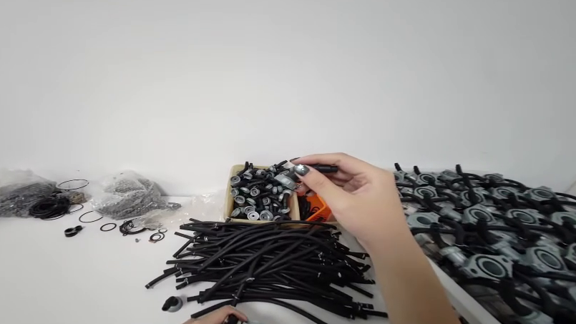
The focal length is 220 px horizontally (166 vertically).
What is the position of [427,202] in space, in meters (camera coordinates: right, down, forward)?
(0.234, 0.094, 0.435)

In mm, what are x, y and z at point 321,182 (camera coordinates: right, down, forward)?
(27, 24, 197)

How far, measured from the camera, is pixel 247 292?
0.326 m

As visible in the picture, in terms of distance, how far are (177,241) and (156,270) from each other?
8.7cm

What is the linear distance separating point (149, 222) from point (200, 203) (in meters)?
0.129

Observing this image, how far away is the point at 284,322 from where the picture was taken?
30.3 cm

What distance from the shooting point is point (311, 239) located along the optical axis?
377 mm

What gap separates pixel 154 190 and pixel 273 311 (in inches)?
16.95

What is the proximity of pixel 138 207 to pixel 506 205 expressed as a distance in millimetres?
740

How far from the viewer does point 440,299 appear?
0.643 feet

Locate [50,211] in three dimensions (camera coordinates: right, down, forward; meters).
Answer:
(-0.572, 0.158, 0.434)

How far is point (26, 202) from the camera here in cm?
42.6

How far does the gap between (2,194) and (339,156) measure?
2.572 feet

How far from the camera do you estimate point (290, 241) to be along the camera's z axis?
362 millimetres

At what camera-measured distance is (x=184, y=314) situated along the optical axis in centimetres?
28.3

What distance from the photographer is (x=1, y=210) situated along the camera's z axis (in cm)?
39.3

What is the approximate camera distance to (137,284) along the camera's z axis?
0.305 meters
